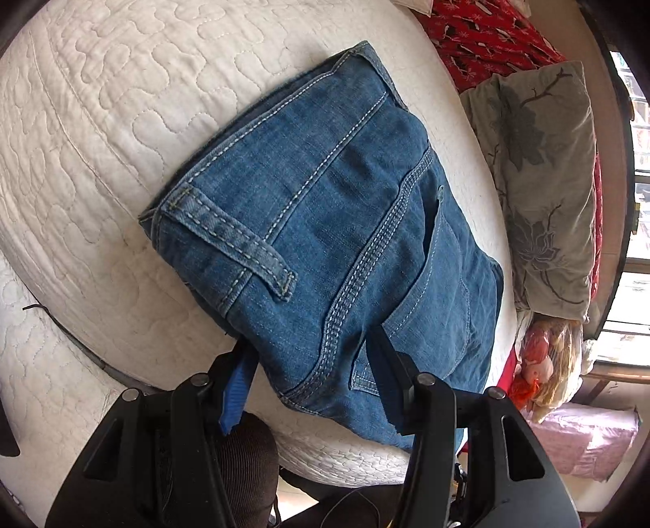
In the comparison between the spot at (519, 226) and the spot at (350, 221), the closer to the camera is the spot at (350, 221).
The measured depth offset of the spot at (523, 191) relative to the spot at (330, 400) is 24.2 centimeters.
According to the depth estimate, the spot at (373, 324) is 12.8 centimeters from the camera.
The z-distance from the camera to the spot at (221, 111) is 11.0 centimeters.
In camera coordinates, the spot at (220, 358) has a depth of 8.8 centimeters.
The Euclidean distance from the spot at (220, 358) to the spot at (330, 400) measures 6.0 centimeters.
